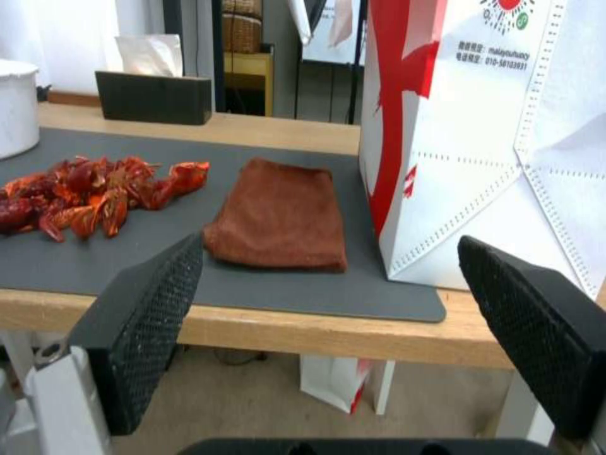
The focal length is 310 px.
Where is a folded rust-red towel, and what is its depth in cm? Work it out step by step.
Pixel: (280, 214)
Endpoints: (219, 210), (341, 216)
Size in pixels = sqrt((341 - 219)^2 + (216 - 210)^2) = 122 px
Real size: about 13.7 cm
Distance from the camera = focal length * real size / size in pixels = 310 * 13.7 / 122 = 34.8 cm
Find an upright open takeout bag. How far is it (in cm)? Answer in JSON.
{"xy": [498, 139], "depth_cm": 23.9}
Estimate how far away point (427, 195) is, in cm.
25.2
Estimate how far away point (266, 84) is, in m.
2.26
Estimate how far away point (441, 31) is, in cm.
21.9
